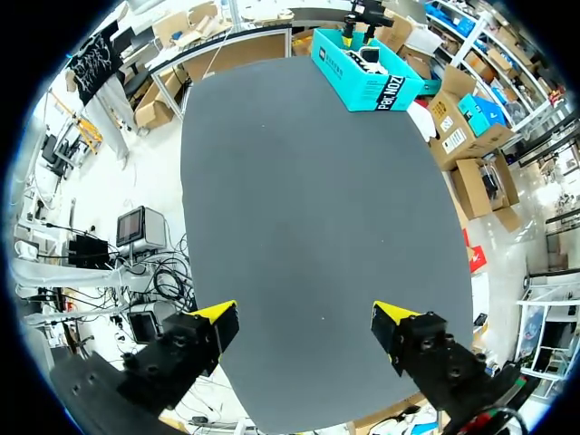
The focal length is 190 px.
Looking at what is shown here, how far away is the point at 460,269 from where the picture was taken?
0.386 m

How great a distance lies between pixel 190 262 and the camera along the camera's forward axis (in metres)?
0.362

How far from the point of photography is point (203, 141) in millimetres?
414

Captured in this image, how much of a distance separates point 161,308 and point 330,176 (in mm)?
1073

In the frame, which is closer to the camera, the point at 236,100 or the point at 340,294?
the point at 340,294

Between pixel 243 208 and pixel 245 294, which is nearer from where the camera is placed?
pixel 245 294

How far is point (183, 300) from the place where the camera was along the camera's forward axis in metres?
0.930

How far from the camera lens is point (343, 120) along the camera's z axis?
44.2 centimetres

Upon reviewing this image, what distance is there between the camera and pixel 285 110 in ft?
1.443

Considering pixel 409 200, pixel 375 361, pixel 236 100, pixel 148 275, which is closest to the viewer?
pixel 375 361

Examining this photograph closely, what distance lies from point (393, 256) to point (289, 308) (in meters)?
0.247

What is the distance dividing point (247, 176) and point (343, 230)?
0.787ft

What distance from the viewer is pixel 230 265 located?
1.195ft

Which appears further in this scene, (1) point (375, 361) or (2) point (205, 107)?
(2) point (205, 107)

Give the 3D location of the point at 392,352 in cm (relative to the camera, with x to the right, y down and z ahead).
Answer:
(5.1, 6.8, 8.2)

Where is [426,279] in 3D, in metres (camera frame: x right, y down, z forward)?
(0.295, 0.114, 0.376)

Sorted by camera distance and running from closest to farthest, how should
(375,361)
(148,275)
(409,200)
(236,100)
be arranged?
(375,361) → (409,200) → (236,100) → (148,275)

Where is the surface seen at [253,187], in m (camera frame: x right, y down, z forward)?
(-0.107, -0.096, 0.396)

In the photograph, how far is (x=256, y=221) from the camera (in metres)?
0.382

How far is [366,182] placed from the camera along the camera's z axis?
410 mm

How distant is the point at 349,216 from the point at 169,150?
160.6 centimetres

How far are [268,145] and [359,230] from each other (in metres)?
0.286

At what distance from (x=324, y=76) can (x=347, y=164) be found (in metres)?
0.370
